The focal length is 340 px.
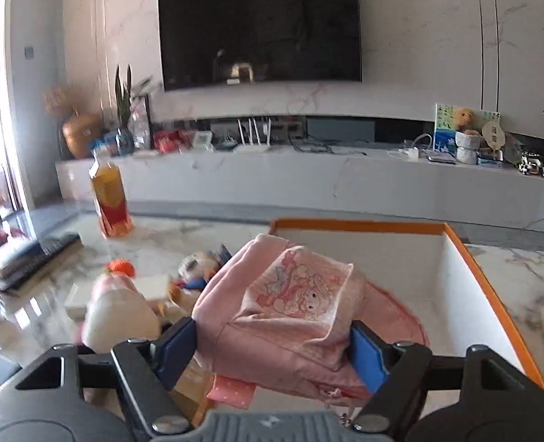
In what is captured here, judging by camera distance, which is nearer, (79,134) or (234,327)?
(234,327)

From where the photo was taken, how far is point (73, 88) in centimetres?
220.2

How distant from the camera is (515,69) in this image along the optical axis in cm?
140.4

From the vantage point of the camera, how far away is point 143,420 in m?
0.055

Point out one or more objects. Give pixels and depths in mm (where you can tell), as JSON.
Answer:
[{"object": "small pink fabric bag", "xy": [291, 302]}, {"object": "orange cardboard box", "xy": [488, 297], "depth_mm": 236}]

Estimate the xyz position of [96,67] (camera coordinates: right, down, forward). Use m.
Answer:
(-1.296, -1.167, 2.133)

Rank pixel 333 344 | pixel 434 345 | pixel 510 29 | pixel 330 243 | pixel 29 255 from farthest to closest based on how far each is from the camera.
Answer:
pixel 510 29 → pixel 29 255 → pixel 330 243 → pixel 434 345 → pixel 333 344

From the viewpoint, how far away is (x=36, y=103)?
2.118 m

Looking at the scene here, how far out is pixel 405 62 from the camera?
1.606m

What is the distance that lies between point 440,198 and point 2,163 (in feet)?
10.291

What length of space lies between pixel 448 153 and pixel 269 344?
1.881 metres

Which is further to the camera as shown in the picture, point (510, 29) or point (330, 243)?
point (510, 29)

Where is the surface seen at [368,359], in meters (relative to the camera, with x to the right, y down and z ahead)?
(0.031, 0.044, 0.099)

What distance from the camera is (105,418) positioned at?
0.052 m

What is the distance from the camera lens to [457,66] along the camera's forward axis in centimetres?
152.3

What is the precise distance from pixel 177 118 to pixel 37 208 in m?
1.362

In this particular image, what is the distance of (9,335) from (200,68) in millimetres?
1846

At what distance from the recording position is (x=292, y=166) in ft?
5.821
